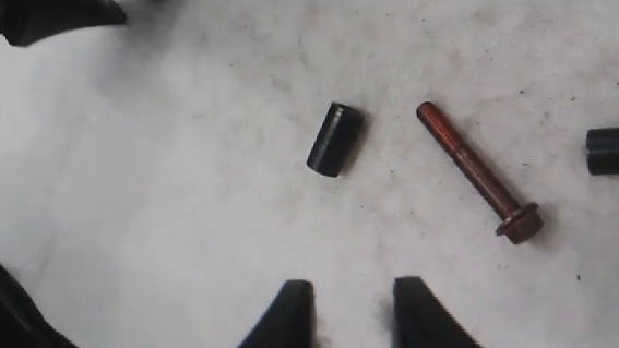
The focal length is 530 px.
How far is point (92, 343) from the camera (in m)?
0.380
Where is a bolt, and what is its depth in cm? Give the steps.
Position in the image: (478, 172)
Edges: (430, 133), (533, 235)
Span in the image = sqrt((533 - 430)^2 + (235 - 133)^2) = 145 px
Actual span ≈ 6.3 cm
Depth = focal length * actual span / span in the image = 530 * 6.3 / 145 = 23.0 cm
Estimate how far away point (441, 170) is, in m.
0.250
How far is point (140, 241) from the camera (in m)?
0.355
